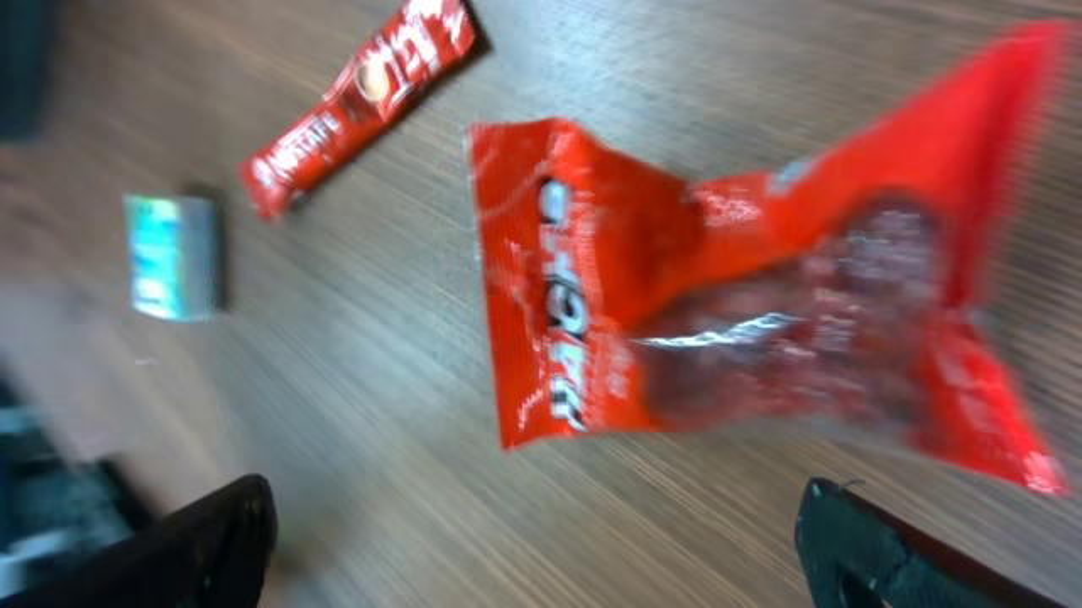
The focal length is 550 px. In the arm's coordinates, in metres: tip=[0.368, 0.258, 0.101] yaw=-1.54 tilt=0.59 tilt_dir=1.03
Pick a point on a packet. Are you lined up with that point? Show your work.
Packet: at (756, 296)
Going straight down, the gripper lands at: (674, 387)
Offset right in the image ≈ 0.021 m
Offset up in the image ≈ 0.028 m
Image right, in the arm's axes = (cos(yaw), sin(yaw)) = (cos(-1.54), sin(-1.54)) = (0.031, -1.000)
Image up, in the arm's axes = (-sin(yaw), cos(yaw)) = (1.000, 0.031)
Move = offset right × image right + offset up × image up = 0.021 × (0.031, -1.000) + 0.028 × (1.000, 0.031) = (0.029, -0.020) m
Goal = tip + move = (0.368, 0.258) + (0.029, -0.020) = (0.397, 0.238) m
Distance to move = √(0.029² + (-0.020)²) = 0.035 m
Lined up (within 0.02 m)? 0.035 ≥ 0.02, so no
